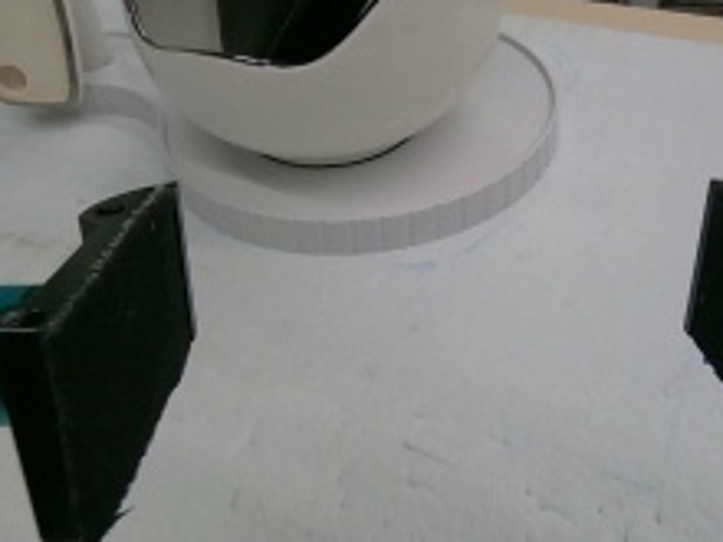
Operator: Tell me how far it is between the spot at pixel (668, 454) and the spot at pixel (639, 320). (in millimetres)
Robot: Approximately 48 mm
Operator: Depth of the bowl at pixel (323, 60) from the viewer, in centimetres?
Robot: Approximately 20.5 cm
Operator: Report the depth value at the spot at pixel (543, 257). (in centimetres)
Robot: Approximately 23.9 cm
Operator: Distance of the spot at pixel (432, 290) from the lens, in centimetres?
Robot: Approximately 23.0 cm
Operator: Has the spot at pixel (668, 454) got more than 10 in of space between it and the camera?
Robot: No
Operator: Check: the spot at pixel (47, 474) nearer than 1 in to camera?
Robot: No
